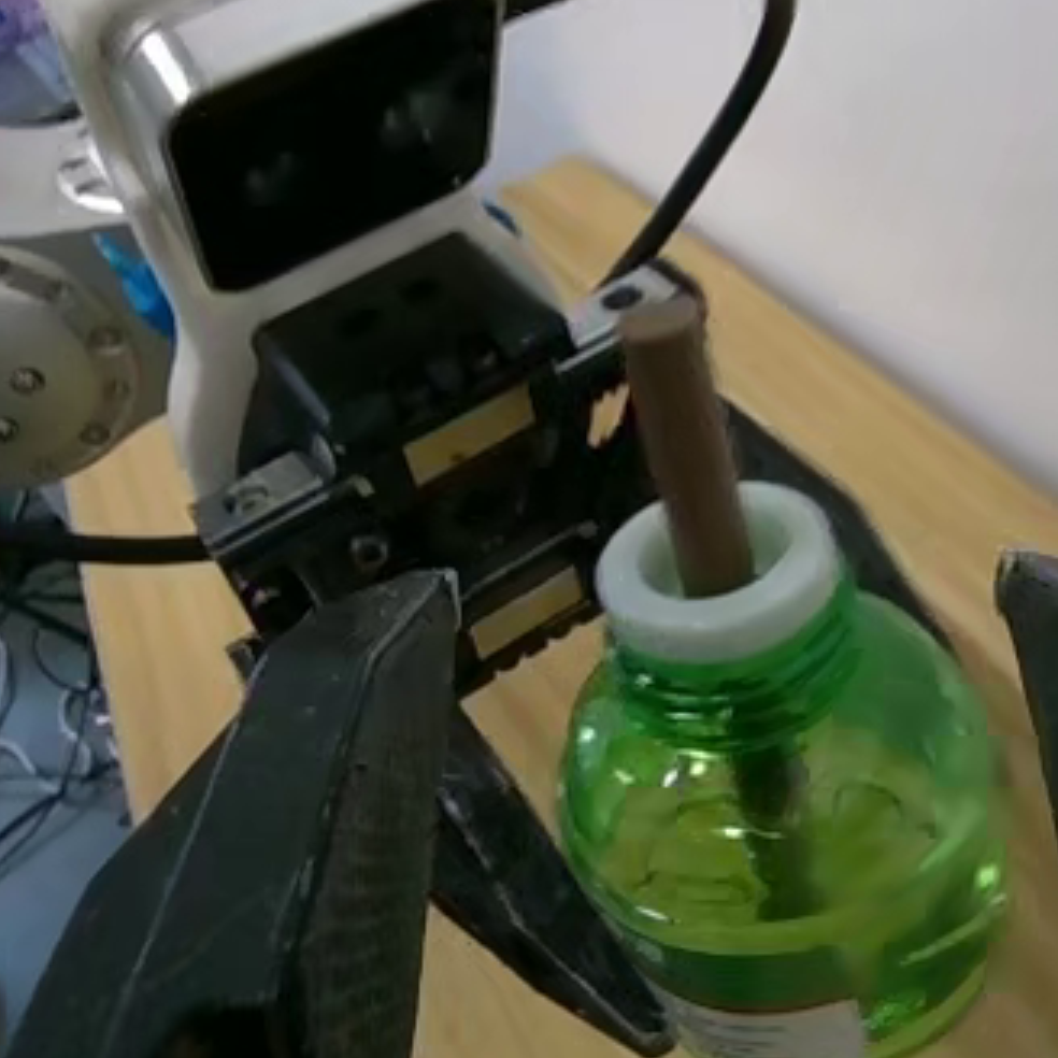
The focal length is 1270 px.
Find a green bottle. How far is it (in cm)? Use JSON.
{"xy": [778, 769], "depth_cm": 11.3}
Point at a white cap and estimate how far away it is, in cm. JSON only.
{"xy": [737, 624], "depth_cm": 10.7}
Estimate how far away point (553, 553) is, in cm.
18.0
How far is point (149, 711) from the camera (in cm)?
43.8
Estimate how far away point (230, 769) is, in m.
0.07
